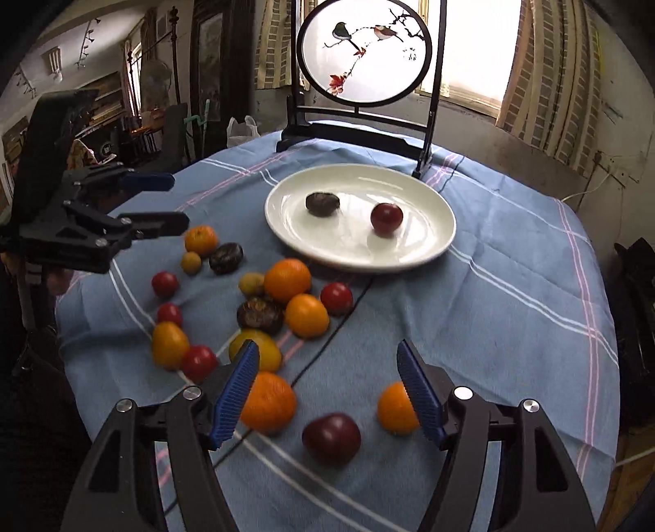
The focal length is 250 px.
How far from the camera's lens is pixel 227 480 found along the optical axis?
122 mm

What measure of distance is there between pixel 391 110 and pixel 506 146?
1.865ft

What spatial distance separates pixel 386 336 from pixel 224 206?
1.011 ft

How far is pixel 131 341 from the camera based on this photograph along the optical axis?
0.193m

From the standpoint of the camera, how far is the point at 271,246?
30.2 cm

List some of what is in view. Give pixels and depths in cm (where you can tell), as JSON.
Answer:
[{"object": "dark red plum", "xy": [386, 218], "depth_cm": 29.0}, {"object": "white plate", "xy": [442, 229], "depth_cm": 30.3}, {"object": "dark brown fruit", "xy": [322, 204], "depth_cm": 32.2}, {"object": "thin black cable", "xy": [327, 343]}, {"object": "black-framed round bird screen", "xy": [364, 49]}]

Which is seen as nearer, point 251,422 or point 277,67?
point 251,422

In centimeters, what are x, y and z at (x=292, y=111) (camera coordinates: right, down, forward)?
(-9.2, -41.9, 52.4)

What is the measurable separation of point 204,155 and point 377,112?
4.377ft

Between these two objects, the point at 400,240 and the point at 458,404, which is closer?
the point at 458,404

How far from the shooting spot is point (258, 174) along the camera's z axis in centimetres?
41.8

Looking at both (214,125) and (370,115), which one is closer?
(370,115)

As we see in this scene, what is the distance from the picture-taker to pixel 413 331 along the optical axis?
20.9 cm

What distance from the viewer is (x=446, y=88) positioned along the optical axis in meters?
0.796

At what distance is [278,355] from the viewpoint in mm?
183

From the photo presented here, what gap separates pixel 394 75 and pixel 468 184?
284 millimetres

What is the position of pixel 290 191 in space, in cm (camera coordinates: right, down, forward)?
(-5.8, -13.1, 35.9)

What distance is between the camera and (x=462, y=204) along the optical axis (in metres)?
0.401
